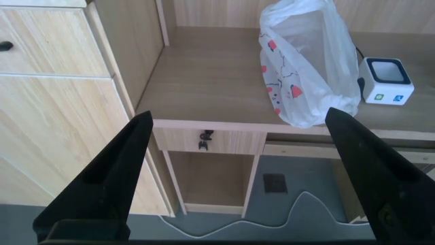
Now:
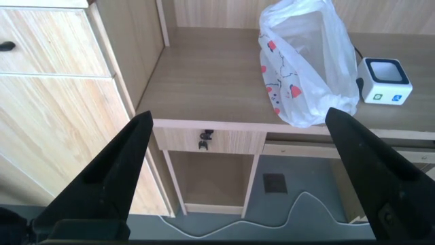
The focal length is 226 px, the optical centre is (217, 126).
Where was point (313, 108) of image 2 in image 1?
[314, 108]
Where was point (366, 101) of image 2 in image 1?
[367, 101]
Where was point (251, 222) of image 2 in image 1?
[251, 222]
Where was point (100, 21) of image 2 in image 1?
[98, 21]
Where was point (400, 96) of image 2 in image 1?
[402, 96]
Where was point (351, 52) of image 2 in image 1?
[352, 51]
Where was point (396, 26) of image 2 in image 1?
[397, 26]
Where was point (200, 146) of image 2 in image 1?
[200, 147]
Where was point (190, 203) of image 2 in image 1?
[190, 203]
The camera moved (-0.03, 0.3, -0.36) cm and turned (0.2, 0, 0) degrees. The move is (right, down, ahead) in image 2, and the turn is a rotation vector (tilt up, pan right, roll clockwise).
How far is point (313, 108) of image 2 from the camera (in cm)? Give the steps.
Match in image 1: (314, 108)
Lens distortion: small
With the camera's turn undone = (314, 108) rotated by (-0.2, 0, 0) degrees = (314, 109)
Shift in x = 314 - 313 = 1 px, too small to triangulate
Depth ≈ 41.8 cm
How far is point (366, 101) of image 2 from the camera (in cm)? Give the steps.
Match in image 1: (367, 101)
Lens distortion: small
With the camera's turn undone = (367, 101) rotated by (-0.2, 0, 0) degrees = (367, 102)
Shift in x = 367 - 366 = 1 px, too small to triangulate
Depth ≈ 55.6 cm
